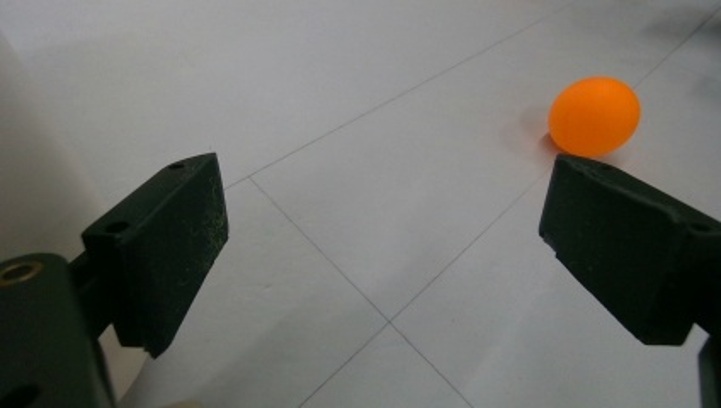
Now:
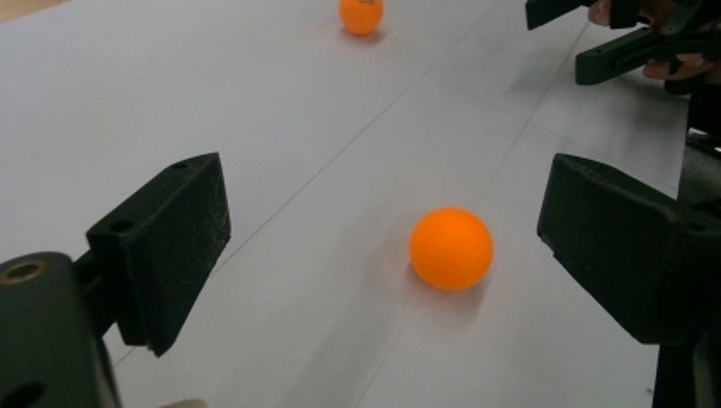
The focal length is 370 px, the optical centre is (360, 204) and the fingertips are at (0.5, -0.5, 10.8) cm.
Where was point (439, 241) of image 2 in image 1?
[585, 104]
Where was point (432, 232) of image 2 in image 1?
[578, 95]
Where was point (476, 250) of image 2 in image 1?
[623, 113]
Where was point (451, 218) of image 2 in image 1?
[598, 83]
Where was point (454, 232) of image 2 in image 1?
[601, 94]
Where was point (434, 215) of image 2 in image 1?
[580, 82]
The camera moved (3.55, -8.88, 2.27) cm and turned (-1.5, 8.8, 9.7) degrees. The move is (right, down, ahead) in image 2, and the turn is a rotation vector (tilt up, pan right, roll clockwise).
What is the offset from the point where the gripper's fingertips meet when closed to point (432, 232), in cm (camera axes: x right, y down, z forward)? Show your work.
Same point in image 1: (578, 95)
Lens distortion: small
Without the rotation = (578, 95) rotated by (1.5, -8.8, -9.7) degrees = (489, 64)
Disparity in y = 64 - 232 = -168 px
Pixels from centre = 64 - 204 = -140 px
Depth = (focal length × move down - pixels from centre × move ahead) / disparity = (370 × (-8.88) - (-140) × 2.27) / (-168) = (-3285.6 - (-317.8)) / (-168) = -2967.8 / (-168) = 17.7 cm
Right of the camera = (x - centre x) × depth / focal length = (432 - 360) × 17.7 / 370 = 3.4 cm
Down from the camera = (y - centre y) × depth / focal length = (232 - 204) × 17.7 / 370 = 1.3 cm
Offset = (right, down, depth) - fingertips = (3.4, 1.3, 17.7) - (0.5, -0.5, 10.8) = (2.9, 1.8, 6.9) cm
Between the fingers? no
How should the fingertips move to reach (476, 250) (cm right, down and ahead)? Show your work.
Same point in image 1: (623, 113)
Lens distortion: small
Without the rotation = (623, 113) rotated by (1.5, -8.8, -9.7) degrees = (530, 76)
Disparity in y = 76 - 250 = -174 px
Pixels from centre = 76 - 204 = -128 px
Depth = (focal length × move down - pixels from centre × move ahead) / disparity = (370 × (-8.88) - (-128) × 2.27) / (-174) = (-3285.6 - (-290.56)) / (-174) = -2995.04 / (-174) = 17.2 cm
Right of the camera = (x - centre x) × depth / focal length = (476 - 360) × 17.2 / 370 = 5.4 cm
Down from the camera = (y - centre y) × depth / focal length = (250 - 204) × 17.2 / 370 = 2.1 cm
Offset = (right, down, depth) - fingertips = (5.4, 2.1, 17.2) - (0.5, -0.5, 10.8) = (4.9, 2.6, 6.4) cm
Between the fingers? no
